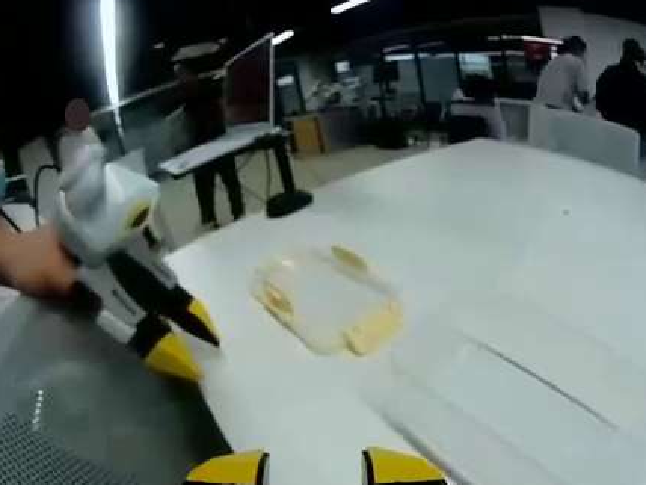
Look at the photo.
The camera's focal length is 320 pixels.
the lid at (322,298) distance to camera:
347 mm.
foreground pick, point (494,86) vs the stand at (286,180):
The stand at (286,180).
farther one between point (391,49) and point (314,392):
Point (391,49).
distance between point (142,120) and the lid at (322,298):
5240 mm.
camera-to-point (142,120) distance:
4244 mm.
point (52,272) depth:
182 mm.
